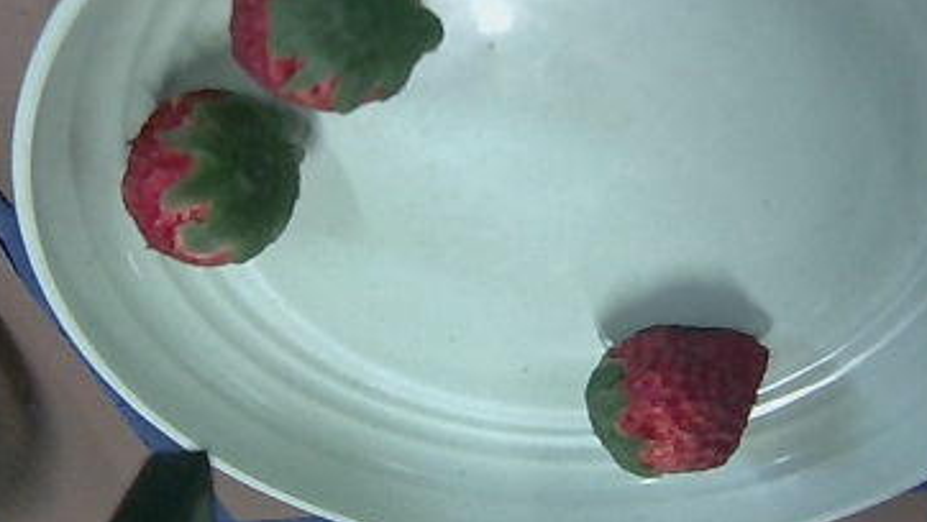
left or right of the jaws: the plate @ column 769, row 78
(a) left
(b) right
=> b
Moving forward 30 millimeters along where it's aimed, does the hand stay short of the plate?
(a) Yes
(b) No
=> a
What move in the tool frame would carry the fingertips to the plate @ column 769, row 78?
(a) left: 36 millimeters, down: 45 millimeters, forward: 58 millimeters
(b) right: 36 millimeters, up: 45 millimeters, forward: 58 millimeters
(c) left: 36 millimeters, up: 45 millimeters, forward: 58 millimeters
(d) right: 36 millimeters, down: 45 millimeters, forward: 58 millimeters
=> b
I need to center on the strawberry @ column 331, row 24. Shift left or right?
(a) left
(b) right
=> a
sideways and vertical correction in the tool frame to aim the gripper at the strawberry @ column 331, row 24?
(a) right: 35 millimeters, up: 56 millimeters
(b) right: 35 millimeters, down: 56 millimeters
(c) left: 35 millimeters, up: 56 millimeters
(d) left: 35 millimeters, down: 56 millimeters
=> c
